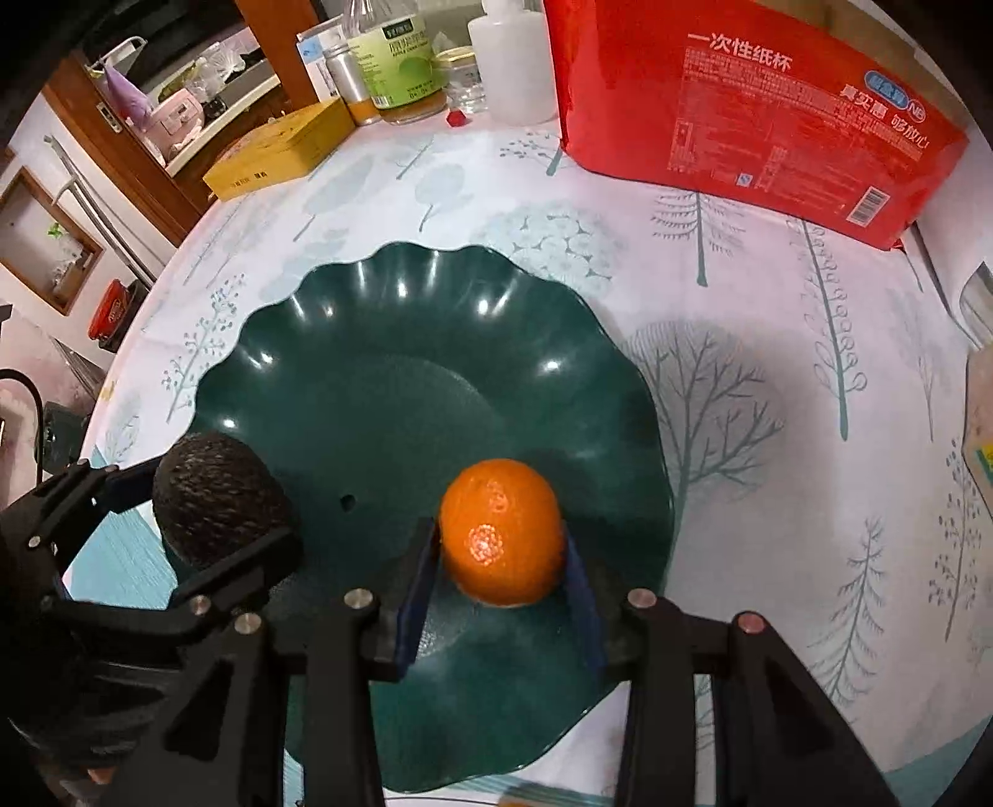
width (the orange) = 3.5 cm.
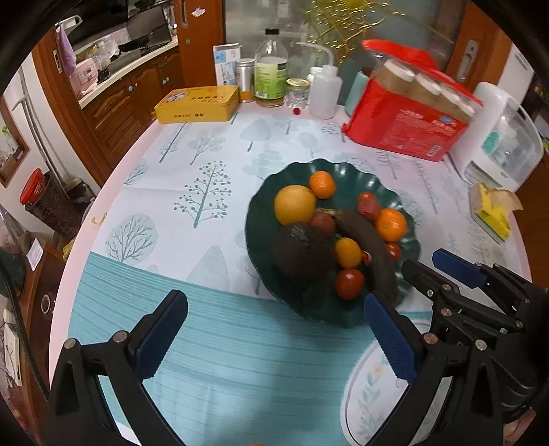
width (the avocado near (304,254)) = 6.1 cm.
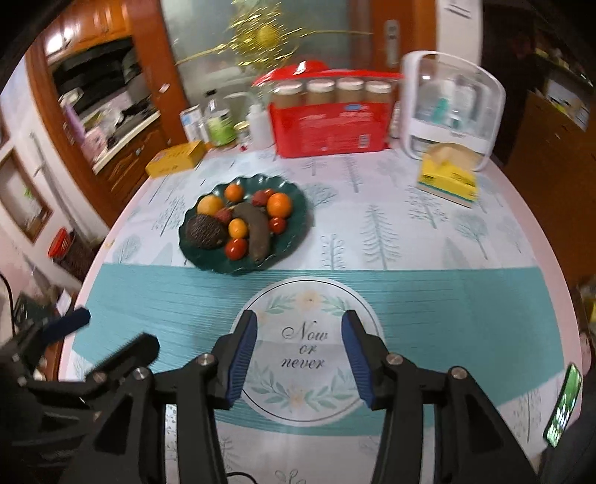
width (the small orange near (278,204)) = 4.2 cm.
